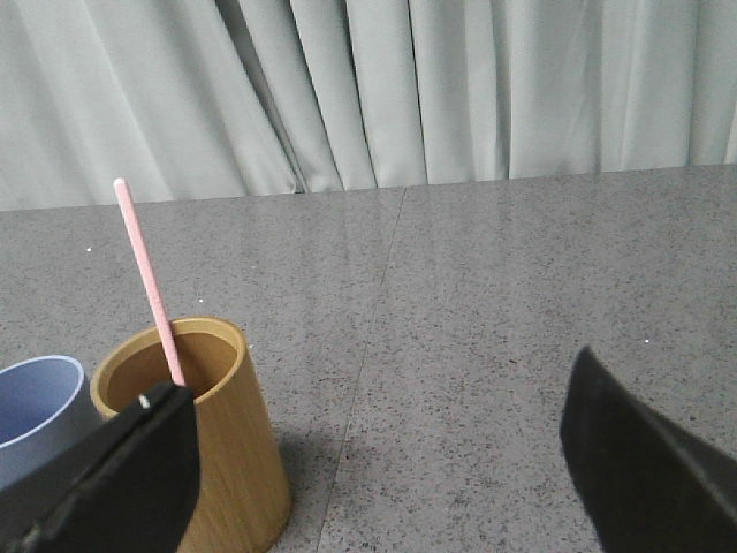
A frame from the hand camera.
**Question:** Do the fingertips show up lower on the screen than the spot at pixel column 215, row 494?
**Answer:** No.

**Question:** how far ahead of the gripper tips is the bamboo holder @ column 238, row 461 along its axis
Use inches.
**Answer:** About 5.8 inches, forward only.

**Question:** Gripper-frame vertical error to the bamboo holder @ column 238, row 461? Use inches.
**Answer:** A correction of 5.2 inches down.

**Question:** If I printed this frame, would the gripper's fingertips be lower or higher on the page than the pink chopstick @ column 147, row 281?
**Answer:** The gripper's fingertips are lower in the frame.

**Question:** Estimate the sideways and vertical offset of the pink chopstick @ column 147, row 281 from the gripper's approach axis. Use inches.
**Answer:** You'd move 4.6 inches left and 1.6 inches down.

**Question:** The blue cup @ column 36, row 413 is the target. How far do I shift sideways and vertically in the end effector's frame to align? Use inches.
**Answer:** It's 8.7 inches left and 6.1 inches down in the gripper's frame.

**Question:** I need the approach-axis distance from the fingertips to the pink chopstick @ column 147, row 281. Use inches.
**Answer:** Approximately 6.8 inches.

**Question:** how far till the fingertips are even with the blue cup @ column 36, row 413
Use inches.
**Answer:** Around 8.6 inches to go.

